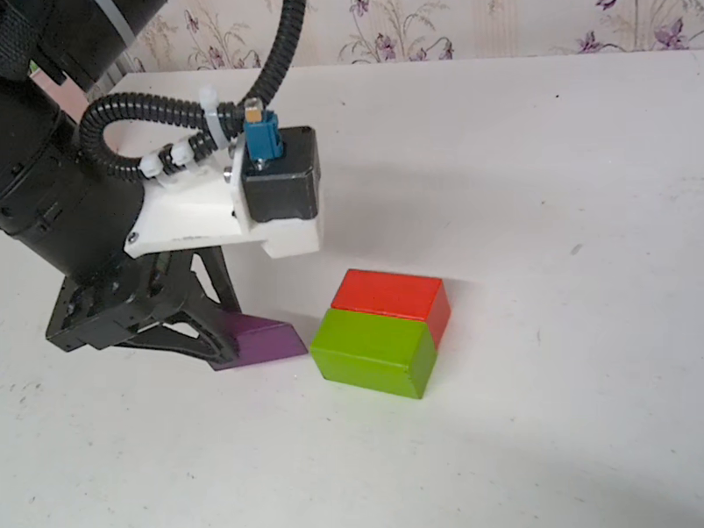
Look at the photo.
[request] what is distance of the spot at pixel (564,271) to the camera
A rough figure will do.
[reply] Approximately 14 in.
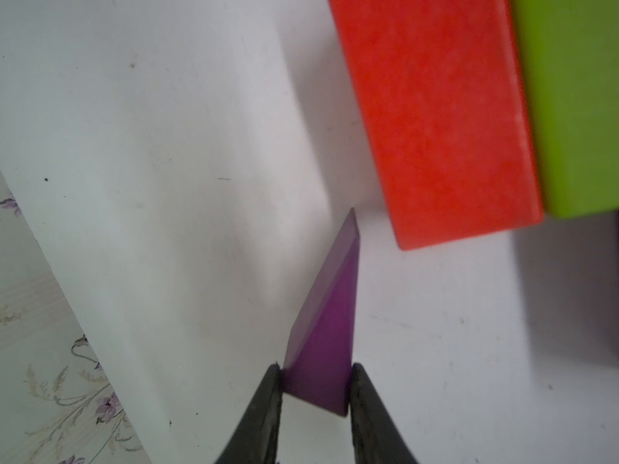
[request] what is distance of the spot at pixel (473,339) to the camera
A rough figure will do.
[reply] Approximately 4 in.
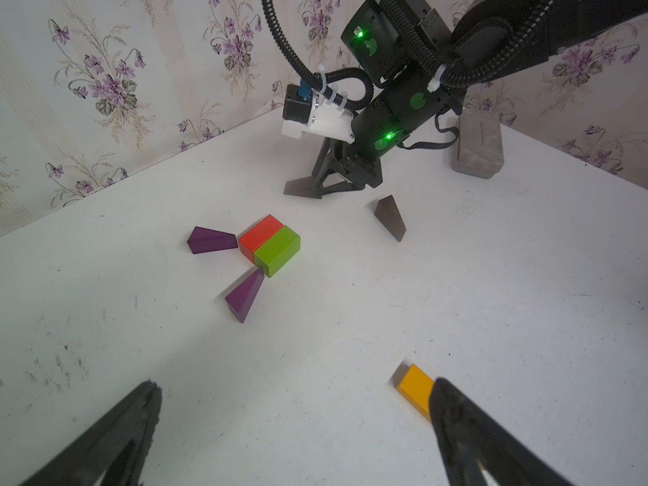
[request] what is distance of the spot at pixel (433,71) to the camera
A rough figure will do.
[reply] Approximately 10 in.
